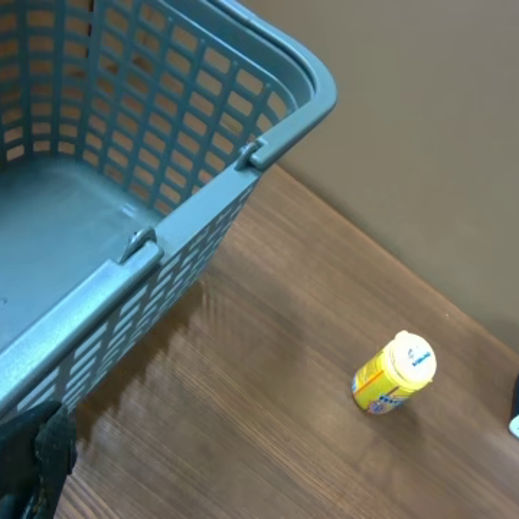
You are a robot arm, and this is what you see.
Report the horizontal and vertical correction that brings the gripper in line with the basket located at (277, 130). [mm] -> left: 19, up: 16
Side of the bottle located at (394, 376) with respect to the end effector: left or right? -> right
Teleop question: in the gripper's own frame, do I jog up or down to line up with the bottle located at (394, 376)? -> down
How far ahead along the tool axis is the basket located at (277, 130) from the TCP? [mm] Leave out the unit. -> 230
